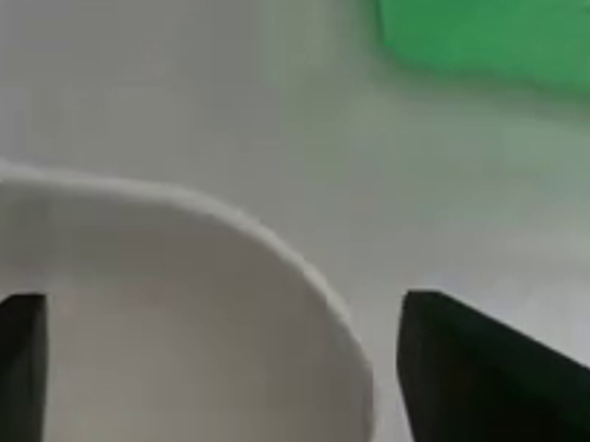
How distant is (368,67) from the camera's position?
222 mm

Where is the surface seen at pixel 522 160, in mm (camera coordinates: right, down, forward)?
(52, -15, 232)

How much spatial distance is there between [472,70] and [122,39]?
8.5 cm

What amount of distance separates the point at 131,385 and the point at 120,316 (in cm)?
1.3

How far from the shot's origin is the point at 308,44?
0.217m

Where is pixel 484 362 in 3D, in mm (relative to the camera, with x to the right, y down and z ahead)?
(17, 13, 90)

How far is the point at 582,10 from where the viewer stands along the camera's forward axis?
0.197 m

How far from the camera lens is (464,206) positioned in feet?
0.720

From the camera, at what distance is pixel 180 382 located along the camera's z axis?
17.6 centimetres

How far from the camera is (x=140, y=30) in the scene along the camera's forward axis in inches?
7.88

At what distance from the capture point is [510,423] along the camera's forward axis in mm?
85

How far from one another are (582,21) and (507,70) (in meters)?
0.030

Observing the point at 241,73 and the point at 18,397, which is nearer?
the point at 18,397

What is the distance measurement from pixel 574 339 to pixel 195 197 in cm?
9.2

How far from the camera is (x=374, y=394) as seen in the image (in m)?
0.192

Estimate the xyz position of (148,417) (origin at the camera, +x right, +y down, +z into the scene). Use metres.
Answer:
(-0.027, 0.036, 0.171)

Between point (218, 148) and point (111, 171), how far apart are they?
0.025 metres

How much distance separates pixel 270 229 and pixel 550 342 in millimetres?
69

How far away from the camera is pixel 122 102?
0.192 m
